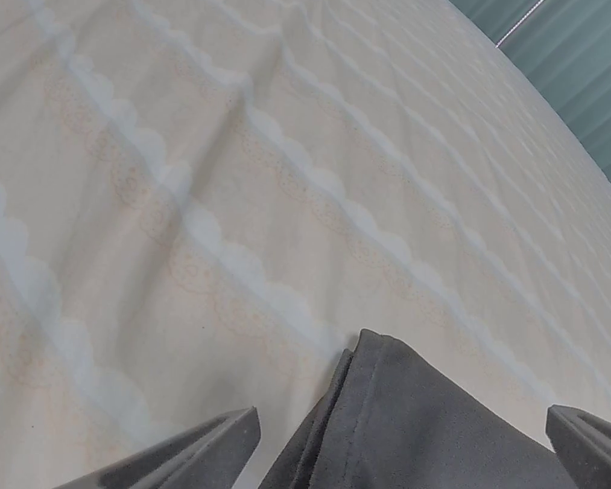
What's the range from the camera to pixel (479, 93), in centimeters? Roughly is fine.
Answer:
Maybe 43 centimeters.
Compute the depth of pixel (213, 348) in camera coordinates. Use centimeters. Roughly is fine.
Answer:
About 13 centimeters from the camera.
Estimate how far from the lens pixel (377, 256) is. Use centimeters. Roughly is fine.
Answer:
The depth is 18 centimeters.
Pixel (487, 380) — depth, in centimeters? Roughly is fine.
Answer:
Its depth is about 17 centimeters.
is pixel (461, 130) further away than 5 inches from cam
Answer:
Yep.
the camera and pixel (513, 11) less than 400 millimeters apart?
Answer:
Nope.
